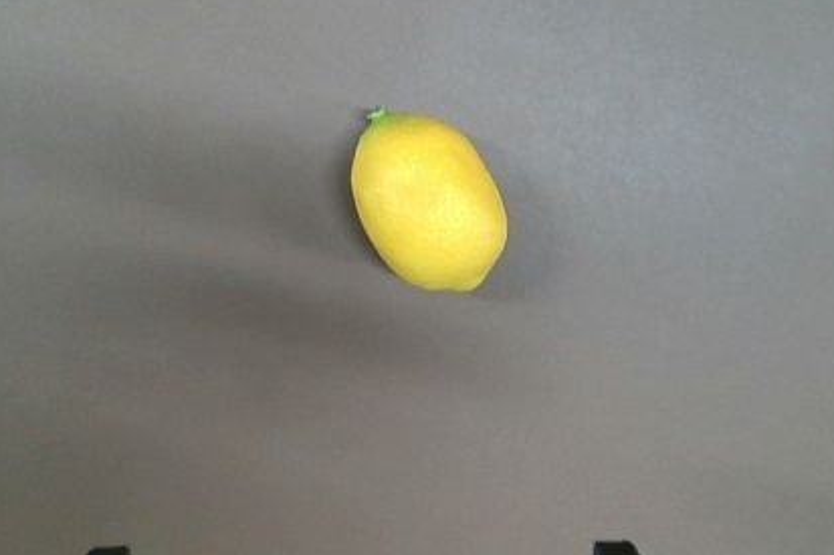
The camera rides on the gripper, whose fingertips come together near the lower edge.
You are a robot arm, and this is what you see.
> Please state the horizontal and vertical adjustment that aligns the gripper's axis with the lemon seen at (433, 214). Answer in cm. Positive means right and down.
[2.0, -6.3]
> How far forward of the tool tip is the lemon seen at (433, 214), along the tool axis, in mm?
185
